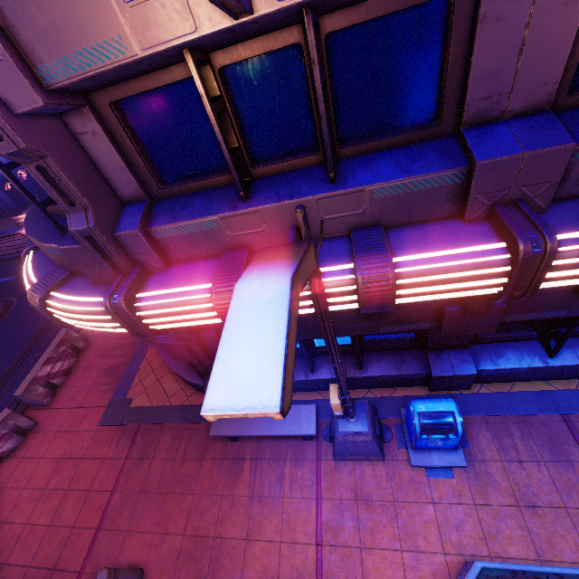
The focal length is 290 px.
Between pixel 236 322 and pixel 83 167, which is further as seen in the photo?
pixel 83 167

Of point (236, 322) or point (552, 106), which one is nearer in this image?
point (236, 322)

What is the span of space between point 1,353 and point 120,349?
6.44 m

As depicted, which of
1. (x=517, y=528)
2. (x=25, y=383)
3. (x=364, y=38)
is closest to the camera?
(x=364, y=38)

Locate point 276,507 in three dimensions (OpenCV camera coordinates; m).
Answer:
(-0.27, 4.50, 5.96)

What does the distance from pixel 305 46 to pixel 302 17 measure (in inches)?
11.7

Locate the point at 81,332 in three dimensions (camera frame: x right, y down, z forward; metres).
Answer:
(-8.24, 1.71, 11.49)

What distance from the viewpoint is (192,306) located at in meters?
3.90

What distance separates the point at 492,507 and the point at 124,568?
6852 mm

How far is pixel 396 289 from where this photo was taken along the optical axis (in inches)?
135

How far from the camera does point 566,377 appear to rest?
619cm

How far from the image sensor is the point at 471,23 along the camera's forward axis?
2738 millimetres

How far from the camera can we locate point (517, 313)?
190 inches

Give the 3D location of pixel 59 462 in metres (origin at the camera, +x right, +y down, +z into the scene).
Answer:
(-6.25, 4.70, 7.86)

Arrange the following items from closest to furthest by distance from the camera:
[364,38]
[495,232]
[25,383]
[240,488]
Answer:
[364,38] < [495,232] < [240,488] < [25,383]

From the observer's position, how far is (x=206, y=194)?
160 inches

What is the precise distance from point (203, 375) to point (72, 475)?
420cm

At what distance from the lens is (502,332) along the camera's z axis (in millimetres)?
6340

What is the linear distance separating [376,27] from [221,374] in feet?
12.0

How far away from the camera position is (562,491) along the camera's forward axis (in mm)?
5094

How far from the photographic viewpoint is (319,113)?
9.90ft

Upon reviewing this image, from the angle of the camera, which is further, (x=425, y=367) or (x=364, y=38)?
(x=425, y=367)

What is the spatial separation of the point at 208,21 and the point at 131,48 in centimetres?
76
